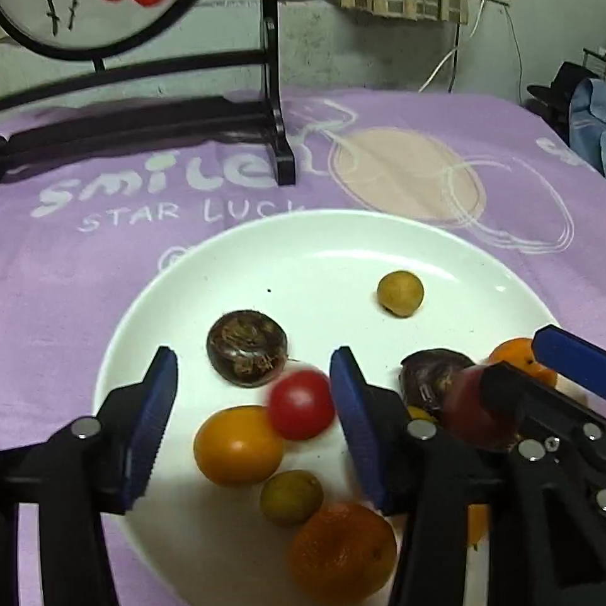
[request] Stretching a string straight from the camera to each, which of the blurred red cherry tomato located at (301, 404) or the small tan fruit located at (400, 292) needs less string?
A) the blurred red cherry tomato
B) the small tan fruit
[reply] A
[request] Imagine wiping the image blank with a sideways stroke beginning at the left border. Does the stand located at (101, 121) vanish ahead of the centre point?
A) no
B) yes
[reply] B
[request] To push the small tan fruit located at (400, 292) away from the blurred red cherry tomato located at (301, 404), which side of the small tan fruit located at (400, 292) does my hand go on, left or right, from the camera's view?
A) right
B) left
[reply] B
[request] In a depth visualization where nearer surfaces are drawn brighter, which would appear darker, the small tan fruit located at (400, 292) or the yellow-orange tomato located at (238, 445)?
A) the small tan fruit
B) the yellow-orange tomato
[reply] A
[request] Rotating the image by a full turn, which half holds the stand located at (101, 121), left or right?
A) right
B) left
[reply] B
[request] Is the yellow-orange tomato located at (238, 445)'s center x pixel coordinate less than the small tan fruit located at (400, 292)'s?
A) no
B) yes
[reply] B
